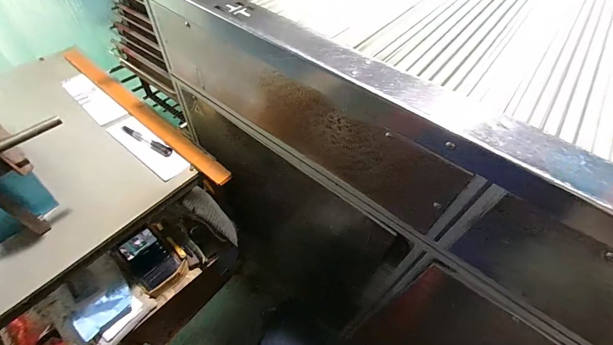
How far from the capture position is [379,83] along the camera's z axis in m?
0.316

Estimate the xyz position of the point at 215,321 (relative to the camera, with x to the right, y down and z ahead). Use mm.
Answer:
(-343, 559, 1094)

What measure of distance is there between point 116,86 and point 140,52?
32.1 centimetres

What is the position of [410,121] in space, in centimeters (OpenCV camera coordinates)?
(10.8, -5.4, 30.4)

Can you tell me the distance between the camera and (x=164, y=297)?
648mm

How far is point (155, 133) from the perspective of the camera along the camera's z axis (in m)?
0.593

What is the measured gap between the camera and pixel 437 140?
295mm

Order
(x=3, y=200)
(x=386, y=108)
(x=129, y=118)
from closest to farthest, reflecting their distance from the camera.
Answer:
1. (x=386, y=108)
2. (x=3, y=200)
3. (x=129, y=118)

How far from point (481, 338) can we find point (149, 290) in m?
0.634

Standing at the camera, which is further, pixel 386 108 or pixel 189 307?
pixel 189 307

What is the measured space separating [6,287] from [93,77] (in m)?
0.495

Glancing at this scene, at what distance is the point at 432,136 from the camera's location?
0.976ft

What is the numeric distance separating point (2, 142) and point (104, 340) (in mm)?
437

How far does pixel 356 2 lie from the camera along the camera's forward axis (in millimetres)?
467

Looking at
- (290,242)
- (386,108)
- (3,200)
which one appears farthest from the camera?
(290,242)

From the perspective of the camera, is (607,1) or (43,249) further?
(607,1)

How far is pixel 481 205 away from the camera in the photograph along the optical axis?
1.016 feet

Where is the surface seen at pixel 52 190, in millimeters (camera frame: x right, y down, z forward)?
(-440, 30, 504)

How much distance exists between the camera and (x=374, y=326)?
590 mm

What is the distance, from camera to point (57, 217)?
1.608 ft

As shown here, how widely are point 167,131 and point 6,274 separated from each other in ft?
1.069

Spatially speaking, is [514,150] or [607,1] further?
[607,1]

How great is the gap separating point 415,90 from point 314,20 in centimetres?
19.5
